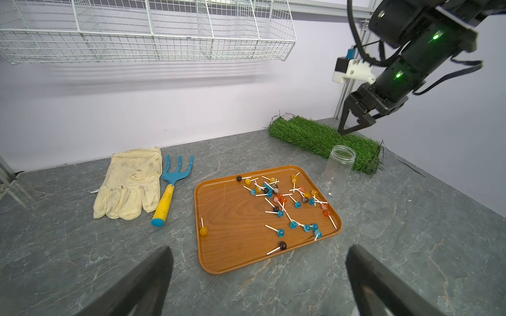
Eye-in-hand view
| forward reach from the gripper tips to the tiny lollipop candies at (284, 202) (mm) | 273 |
| the tiny lollipop candies at (284, 202) horizontal side vs hand | right |
